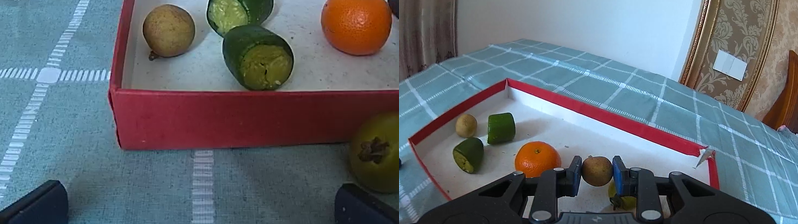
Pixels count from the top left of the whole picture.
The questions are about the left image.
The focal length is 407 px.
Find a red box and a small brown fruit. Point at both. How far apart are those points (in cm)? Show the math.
Red box: at (322, 112), depth ≈ 15.7 cm
Small brown fruit: at (168, 31), depth ≈ 20.9 cm
Difference across the image ≈ 7.6 cm
Depth difference = 20.9 - 15.7 = 5.2 cm
Straight-line distance = √(difference across the image² + depth difference²) = √(7.6² + 5.2²) = 9.2 cm
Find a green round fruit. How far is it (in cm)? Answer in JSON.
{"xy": [390, 151], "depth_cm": 13.9}
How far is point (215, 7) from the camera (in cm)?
23.2
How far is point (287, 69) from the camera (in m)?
0.193
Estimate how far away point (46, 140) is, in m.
0.178
